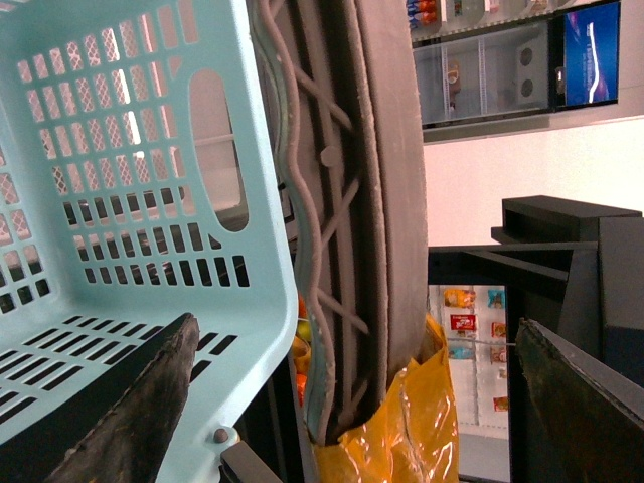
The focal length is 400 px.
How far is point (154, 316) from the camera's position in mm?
311

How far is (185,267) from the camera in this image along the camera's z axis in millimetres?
302

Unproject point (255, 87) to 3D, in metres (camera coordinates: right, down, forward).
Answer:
(-0.044, -0.105, 0.266)

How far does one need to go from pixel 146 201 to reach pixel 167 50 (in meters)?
0.11

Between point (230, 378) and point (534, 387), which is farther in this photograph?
point (230, 378)

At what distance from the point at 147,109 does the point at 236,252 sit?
0.380 ft

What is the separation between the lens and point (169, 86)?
0.872ft

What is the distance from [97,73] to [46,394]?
21.0 cm

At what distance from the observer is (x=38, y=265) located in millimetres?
312

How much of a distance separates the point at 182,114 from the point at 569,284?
0.43 metres

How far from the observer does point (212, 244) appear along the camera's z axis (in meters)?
0.29

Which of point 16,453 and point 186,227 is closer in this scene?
point 16,453

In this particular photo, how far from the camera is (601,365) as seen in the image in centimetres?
8.2

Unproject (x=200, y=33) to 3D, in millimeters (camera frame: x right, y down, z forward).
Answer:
(-76, -133, 251)

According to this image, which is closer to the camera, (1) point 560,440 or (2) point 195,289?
(1) point 560,440

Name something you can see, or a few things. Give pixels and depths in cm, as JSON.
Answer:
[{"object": "pale basket", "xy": [131, 200], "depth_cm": 29.9}]

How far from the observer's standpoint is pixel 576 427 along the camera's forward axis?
0.08 m

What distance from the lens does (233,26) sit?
24.7 centimetres
